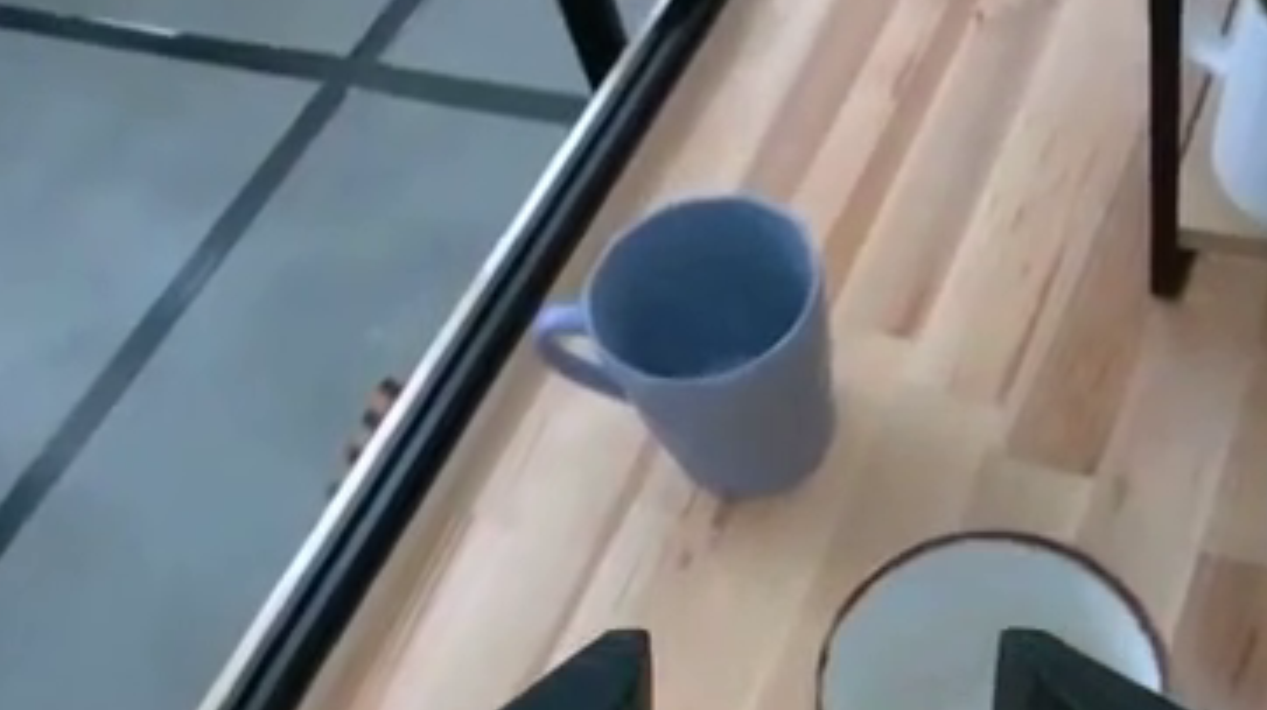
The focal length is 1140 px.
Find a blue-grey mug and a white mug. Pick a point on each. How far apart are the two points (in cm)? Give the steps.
Blue-grey mug: at (701, 313), depth ≈ 46.0 cm
White mug: at (974, 585), depth ≈ 32.0 cm
Difference across the image ≈ 12.7 cm
Depth difference = 46.0 − 32.0 = 14.0 cm
Total distance = √(difference across the image² + depth difference²) = √(12.7² + 14.0²) = 18.9 cm
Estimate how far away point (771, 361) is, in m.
0.394
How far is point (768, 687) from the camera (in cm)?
43.7
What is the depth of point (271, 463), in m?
1.716
